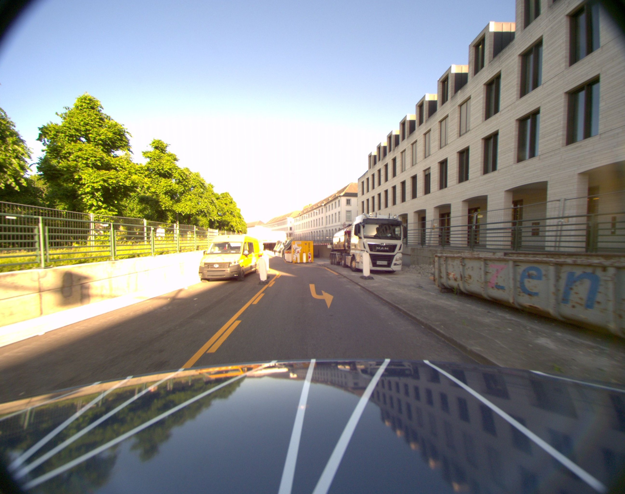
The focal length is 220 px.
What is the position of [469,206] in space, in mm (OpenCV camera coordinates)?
(14467, -3969, 20349)

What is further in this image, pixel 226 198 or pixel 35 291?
pixel 226 198

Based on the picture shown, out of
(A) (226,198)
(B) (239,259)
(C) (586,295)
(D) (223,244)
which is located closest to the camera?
(C) (586,295)

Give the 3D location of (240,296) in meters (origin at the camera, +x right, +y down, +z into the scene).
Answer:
(-2.70, 1.71, 8.04)

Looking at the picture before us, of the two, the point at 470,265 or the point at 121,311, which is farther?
the point at 121,311

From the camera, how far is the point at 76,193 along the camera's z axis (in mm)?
14893

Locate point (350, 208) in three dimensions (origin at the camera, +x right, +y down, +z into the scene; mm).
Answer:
(9307, -10255, 55109)

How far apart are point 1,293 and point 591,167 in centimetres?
1969

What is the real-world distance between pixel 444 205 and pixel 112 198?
2608 centimetres

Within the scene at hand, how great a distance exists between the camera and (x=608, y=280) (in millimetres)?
3089

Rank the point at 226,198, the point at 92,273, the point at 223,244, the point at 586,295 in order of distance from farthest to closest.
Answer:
the point at 226,198
the point at 223,244
the point at 92,273
the point at 586,295

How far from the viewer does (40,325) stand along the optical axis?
485 centimetres

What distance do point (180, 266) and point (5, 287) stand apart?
639 centimetres

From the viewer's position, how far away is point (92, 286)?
620 centimetres

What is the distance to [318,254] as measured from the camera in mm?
55971

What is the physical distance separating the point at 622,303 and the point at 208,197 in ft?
103

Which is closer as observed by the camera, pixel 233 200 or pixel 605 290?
pixel 605 290

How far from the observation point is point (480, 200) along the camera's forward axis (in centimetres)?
1745

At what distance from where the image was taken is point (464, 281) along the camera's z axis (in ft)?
19.6

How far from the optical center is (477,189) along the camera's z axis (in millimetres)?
15924

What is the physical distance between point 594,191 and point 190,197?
30.5 meters

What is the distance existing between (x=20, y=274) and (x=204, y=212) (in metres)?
23.8

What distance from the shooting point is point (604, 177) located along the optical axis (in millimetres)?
10832
